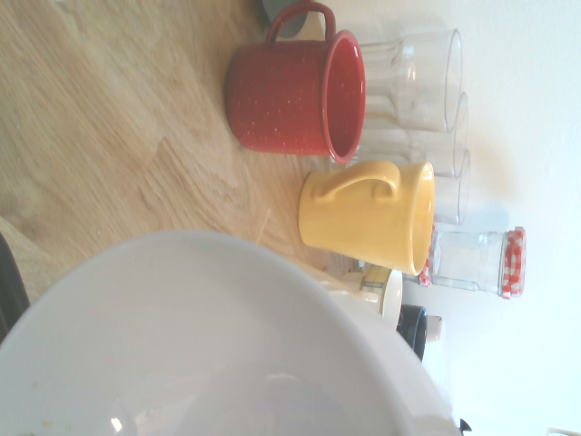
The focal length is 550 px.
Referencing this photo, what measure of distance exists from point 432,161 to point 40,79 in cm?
38.5

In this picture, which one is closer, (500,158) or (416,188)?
(416,188)

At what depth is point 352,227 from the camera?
48.3cm

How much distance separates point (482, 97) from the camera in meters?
0.591

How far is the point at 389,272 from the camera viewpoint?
1.821ft

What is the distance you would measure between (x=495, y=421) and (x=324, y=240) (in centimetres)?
57.3

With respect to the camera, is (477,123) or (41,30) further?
(477,123)

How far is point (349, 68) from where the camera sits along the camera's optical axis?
0.410 meters

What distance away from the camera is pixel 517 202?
0.648m

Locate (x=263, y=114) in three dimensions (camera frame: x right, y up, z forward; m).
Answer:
(-0.019, 0.067, 0.370)

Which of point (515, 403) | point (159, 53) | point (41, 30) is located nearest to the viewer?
point (41, 30)

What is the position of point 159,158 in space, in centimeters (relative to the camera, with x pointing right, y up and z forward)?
(-7.7, 3.3, 32.2)

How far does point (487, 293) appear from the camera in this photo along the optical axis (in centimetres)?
75.3

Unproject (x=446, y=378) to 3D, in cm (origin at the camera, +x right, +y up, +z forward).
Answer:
(22.9, -24.4, 82.5)

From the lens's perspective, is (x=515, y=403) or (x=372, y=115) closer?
(x=372, y=115)

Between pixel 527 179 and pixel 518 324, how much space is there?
0.768 feet

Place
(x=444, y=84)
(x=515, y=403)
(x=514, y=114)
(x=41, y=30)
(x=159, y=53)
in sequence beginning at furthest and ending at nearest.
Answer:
(x=515, y=403) > (x=514, y=114) > (x=444, y=84) > (x=159, y=53) > (x=41, y=30)

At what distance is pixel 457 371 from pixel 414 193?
49.8 centimetres

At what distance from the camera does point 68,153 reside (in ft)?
0.855

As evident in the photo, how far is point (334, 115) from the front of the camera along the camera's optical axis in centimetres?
42.9

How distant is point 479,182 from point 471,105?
98mm

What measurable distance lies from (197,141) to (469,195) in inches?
16.25

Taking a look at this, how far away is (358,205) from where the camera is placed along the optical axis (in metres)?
0.479
